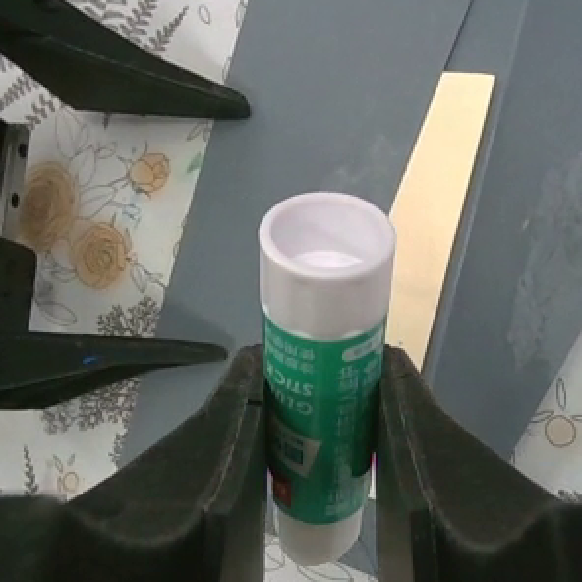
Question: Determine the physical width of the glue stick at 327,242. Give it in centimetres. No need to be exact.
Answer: 2 centimetres

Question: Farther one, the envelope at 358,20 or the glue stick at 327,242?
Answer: the envelope

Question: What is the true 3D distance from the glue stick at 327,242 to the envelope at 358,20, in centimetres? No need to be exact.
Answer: 19 centimetres

